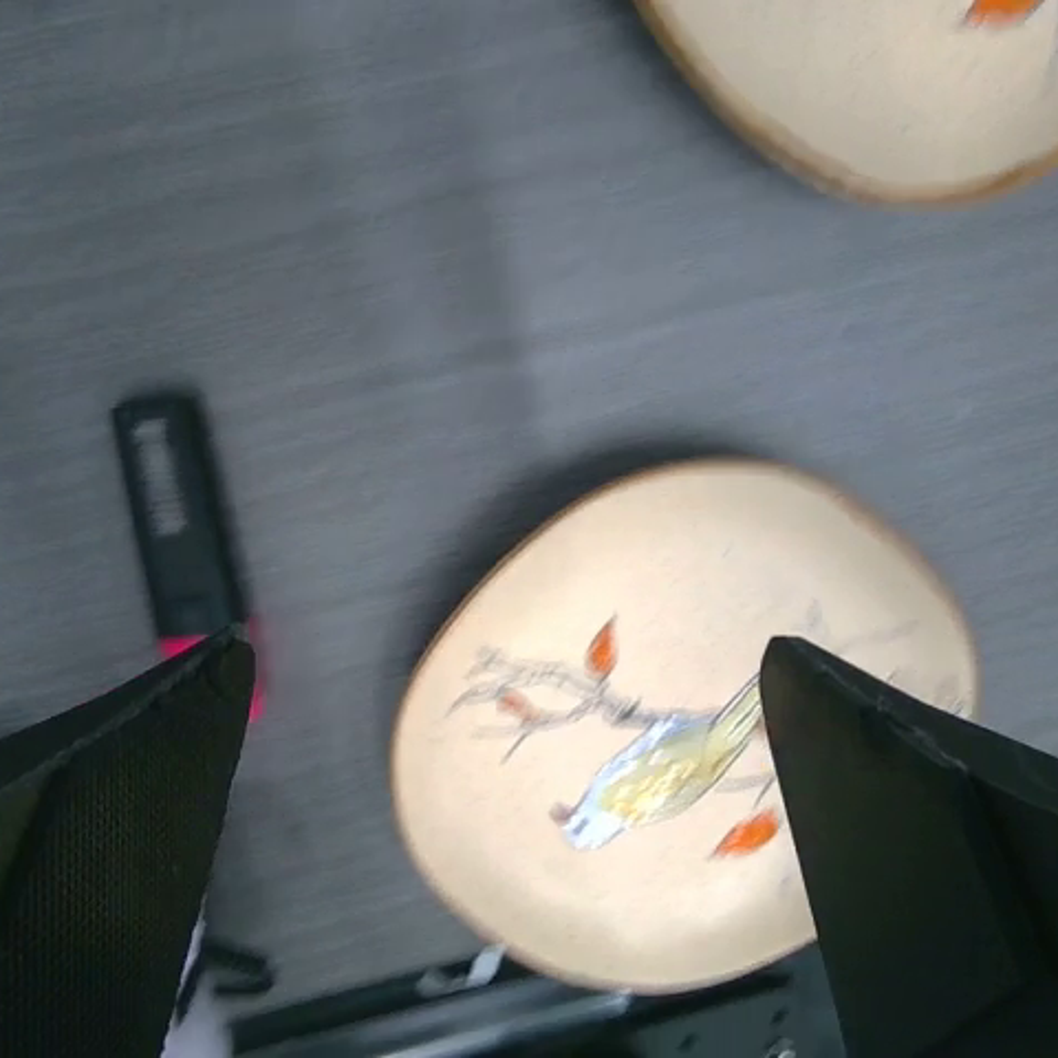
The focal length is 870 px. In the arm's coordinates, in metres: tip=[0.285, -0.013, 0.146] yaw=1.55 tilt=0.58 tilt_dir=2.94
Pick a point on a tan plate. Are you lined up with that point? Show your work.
Tan plate: pixel (587, 803)
Spot straight below the gripper: (467, 465)
Gap right in the image ≈ 0.041 m
Gap up in the image ≈ -0.125 m
Image right, in the arm's axes = (cos(yaw), sin(yaw)) = (cos(1.55), sin(1.55)) = (0.021, 1.000)
Image up, in the arm's axes = (-sin(yaw), cos(yaw)) = (-1.000, 0.021)
Move = gap right × image right + gap up × image up = 0.041 × (0.021, 1.000) + (-0.125) × (-1.000, 0.021) = (0.126, 0.038) m
Goal = tip + move = (0.285, -0.013) + (0.126, 0.038) = (0.411, 0.025) m
Length of the move = √(0.126² + 0.038²) = 0.132 m
Lined up (within 0.02 m)? 0.132 ≥ 0.02, so no
